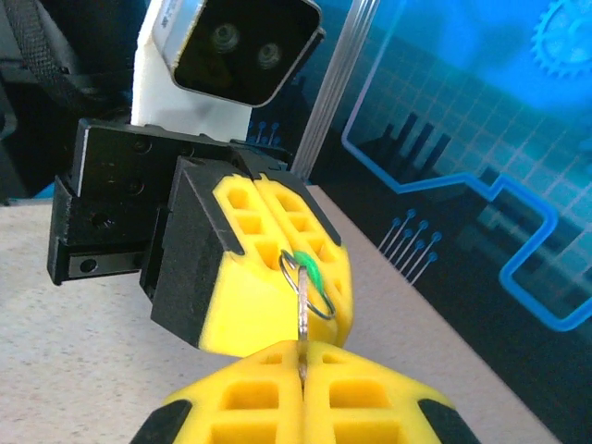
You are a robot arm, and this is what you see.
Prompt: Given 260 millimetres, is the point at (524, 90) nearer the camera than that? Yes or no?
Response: No

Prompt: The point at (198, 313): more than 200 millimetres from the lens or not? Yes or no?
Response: No

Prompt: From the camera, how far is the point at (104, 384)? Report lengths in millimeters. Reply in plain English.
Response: The distance between the lens and the point at (104, 384) is 431 millimetres.

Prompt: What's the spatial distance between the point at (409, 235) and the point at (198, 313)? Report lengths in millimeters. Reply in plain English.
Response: The distance from the point at (409, 235) to the point at (198, 313) is 718 millimetres.

